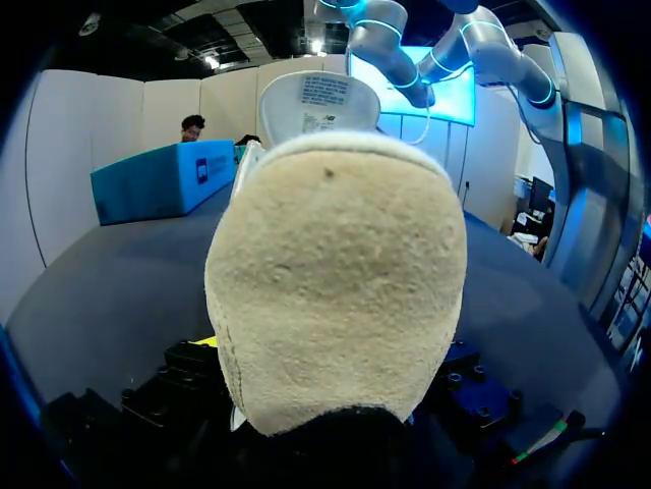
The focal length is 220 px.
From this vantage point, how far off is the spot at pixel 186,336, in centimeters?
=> 13 centimeters
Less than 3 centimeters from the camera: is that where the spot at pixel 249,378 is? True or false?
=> false
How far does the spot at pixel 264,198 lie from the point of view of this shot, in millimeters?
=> 42 millimeters
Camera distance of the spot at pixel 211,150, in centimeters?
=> 44 centimeters
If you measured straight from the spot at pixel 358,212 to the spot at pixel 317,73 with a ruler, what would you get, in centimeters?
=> 12 centimeters
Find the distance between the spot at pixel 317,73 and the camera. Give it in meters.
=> 0.10 meters
